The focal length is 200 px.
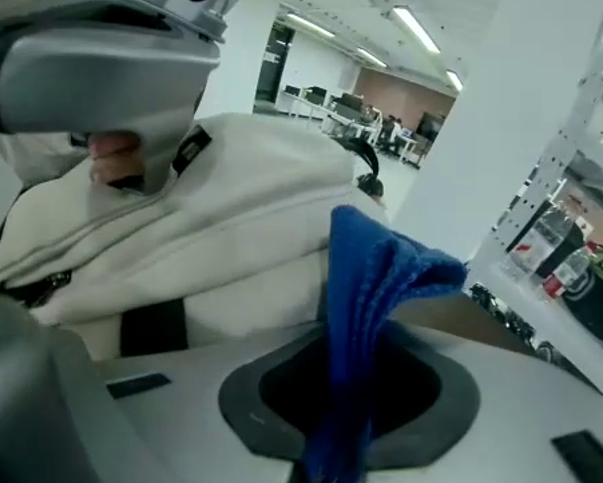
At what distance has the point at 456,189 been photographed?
342 mm

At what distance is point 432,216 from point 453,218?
5.3 cm

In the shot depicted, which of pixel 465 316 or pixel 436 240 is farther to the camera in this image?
pixel 436 240

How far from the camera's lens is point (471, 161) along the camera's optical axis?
0.971 feet

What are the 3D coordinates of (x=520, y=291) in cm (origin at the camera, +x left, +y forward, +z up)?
(-57.3, 33.6, -15.9)

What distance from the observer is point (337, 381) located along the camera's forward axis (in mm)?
87

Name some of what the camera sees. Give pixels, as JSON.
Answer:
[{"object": "backpack", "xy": [230, 198]}, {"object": "cloth", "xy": [369, 278]}]

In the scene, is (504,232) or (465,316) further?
(504,232)

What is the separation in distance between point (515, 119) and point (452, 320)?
39.6 centimetres

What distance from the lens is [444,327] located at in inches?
9.45

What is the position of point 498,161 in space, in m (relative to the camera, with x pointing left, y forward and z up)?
(-0.376, 0.251, 0.154)

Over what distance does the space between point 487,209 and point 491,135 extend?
0.16 meters

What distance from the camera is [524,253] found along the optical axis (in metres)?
0.32

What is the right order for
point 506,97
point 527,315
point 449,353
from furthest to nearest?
point 527,315 → point 506,97 → point 449,353

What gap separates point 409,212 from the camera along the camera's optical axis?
45.6 centimetres

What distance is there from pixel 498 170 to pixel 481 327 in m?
0.31

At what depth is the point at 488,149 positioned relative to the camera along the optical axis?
0.26 metres

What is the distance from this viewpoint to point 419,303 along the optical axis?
0.27m
